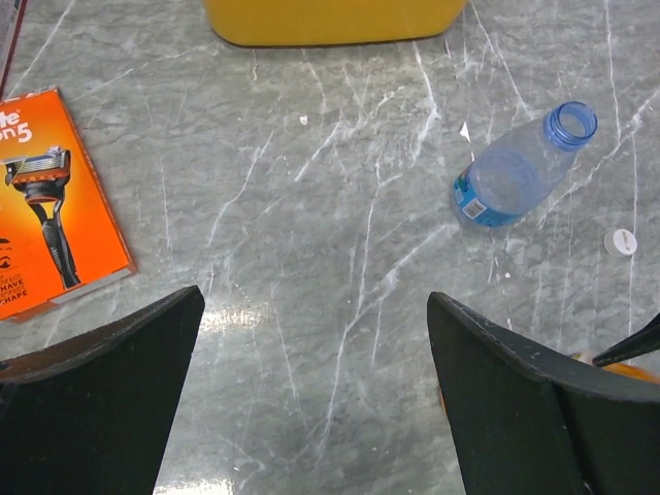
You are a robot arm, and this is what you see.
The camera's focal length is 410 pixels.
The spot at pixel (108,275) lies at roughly 32 centimeters from the camera.
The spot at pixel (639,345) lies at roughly 18 centimeters from the camera.
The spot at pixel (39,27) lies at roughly 39 centimeters from the camera.
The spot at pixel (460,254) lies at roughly 40 centimeters from the camera.
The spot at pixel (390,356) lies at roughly 36 centimeters from the camera.
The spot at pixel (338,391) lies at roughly 35 centimeters from the camera.
